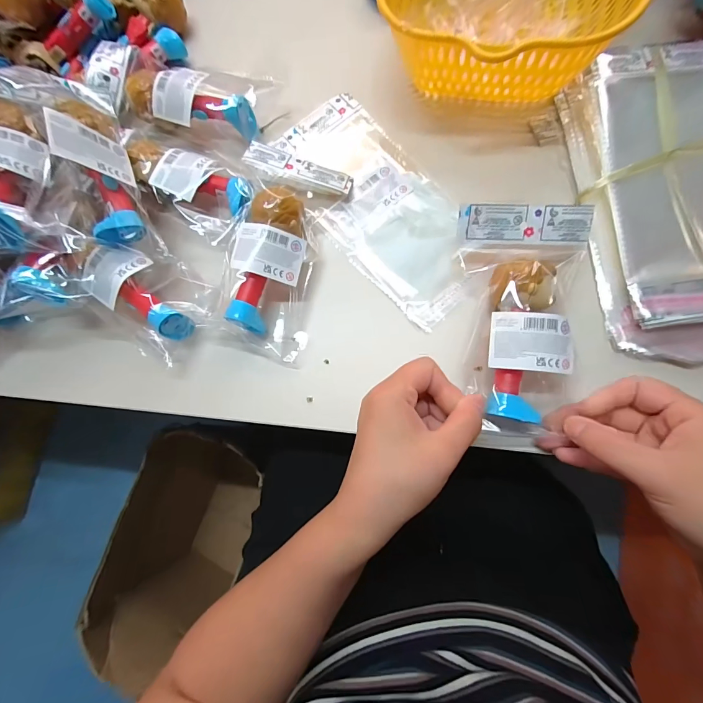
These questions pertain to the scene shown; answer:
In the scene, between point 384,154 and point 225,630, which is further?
point 384,154

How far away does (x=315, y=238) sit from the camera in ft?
1.064

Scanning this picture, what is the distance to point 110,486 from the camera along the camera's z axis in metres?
1.387

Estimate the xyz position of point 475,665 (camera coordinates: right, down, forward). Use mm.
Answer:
(94, 238, 268)

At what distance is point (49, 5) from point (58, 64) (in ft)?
0.195

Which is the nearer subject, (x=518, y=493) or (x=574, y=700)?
(x=574, y=700)

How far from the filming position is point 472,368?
0.285 m

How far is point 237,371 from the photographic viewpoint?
0.316m

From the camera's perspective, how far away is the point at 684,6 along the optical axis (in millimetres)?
325

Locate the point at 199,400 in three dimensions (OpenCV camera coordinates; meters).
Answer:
(-0.136, 0.044, 0.316)

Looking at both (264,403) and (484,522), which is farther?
(484,522)

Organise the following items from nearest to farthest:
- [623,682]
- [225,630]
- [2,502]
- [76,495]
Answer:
1. [225,630]
2. [623,682]
3. [2,502]
4. [76,495]

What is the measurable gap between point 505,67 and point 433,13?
0.135 meters

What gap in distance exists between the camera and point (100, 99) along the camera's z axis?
1.128 ft

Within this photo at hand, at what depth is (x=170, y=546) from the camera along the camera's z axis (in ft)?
3.100

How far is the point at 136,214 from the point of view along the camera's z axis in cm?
30.2

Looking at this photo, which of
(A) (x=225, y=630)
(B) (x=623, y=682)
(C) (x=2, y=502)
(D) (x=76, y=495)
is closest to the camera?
(A) (x=225, y=630)

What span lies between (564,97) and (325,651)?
529mm

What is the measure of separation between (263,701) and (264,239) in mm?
330

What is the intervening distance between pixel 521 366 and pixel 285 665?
0.257 metres

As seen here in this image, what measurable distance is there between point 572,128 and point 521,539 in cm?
40.8

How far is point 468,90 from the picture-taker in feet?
1.009

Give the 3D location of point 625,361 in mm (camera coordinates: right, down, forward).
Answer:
(211, 8, 272)
